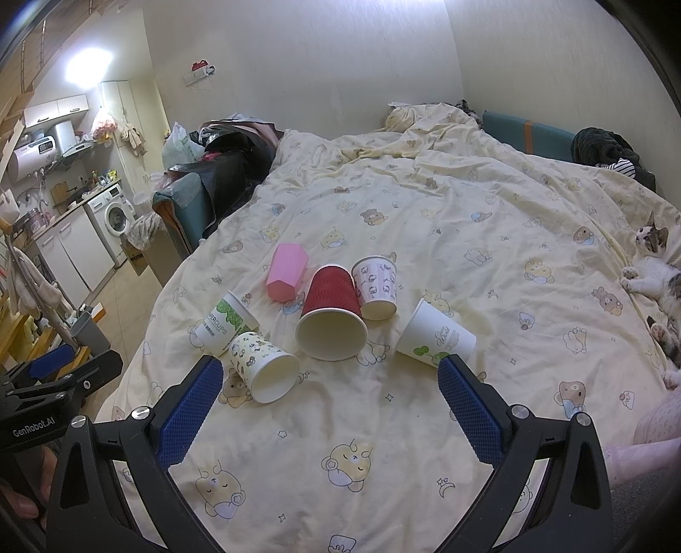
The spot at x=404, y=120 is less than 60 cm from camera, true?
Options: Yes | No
No
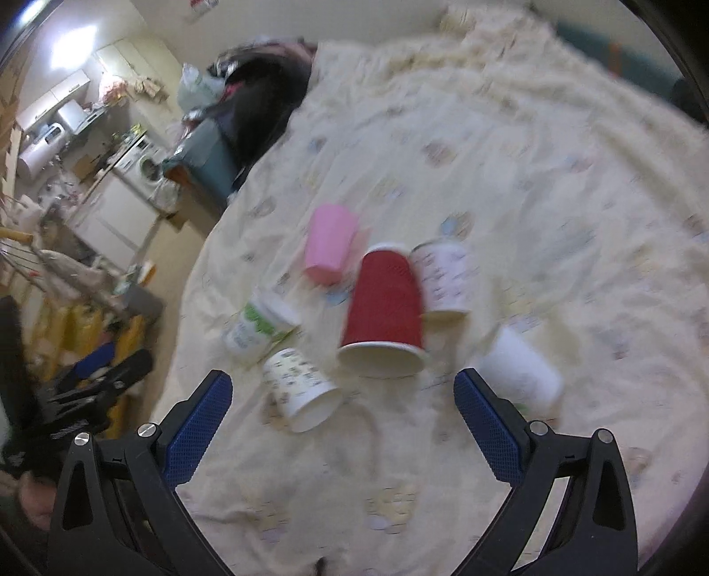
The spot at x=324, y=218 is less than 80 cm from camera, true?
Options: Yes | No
Yes
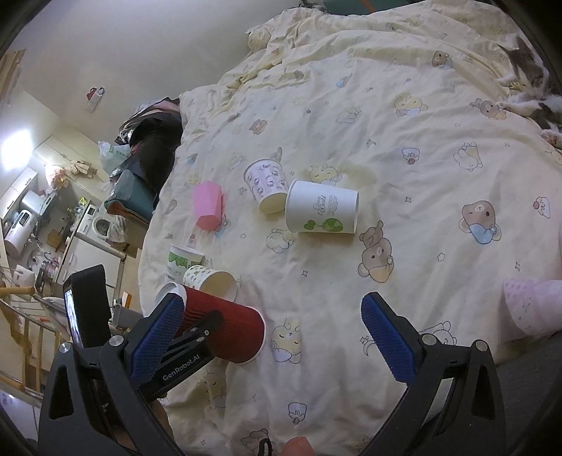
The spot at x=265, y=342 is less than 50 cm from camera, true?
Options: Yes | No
Yes
